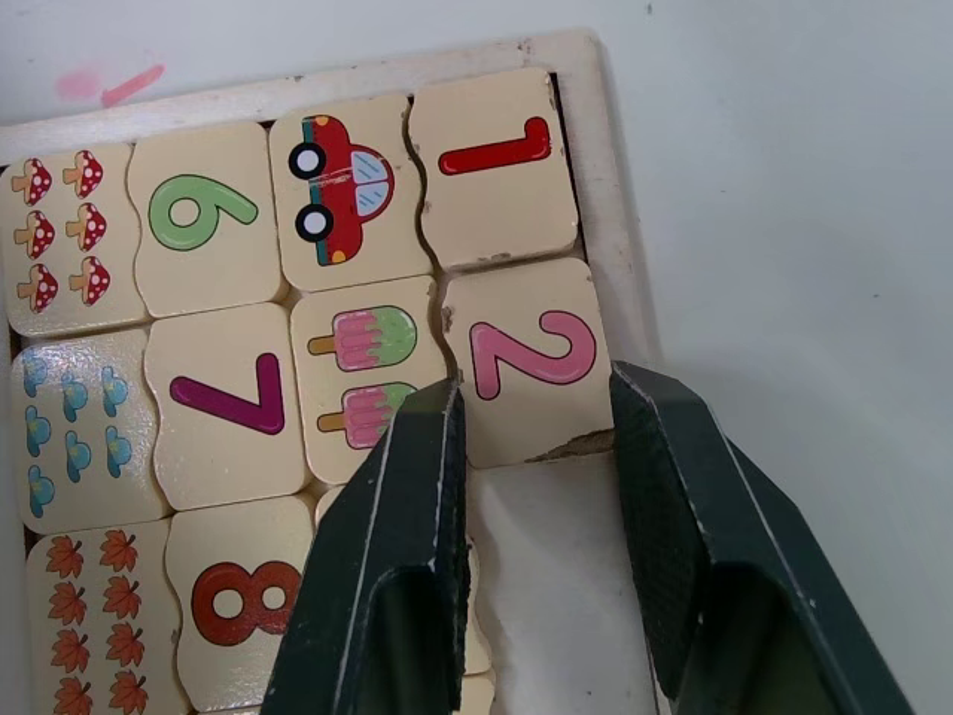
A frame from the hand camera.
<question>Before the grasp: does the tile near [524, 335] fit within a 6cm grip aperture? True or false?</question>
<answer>True.</answer>
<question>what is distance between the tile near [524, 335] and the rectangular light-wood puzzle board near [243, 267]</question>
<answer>Around 5.7cm.</answer>
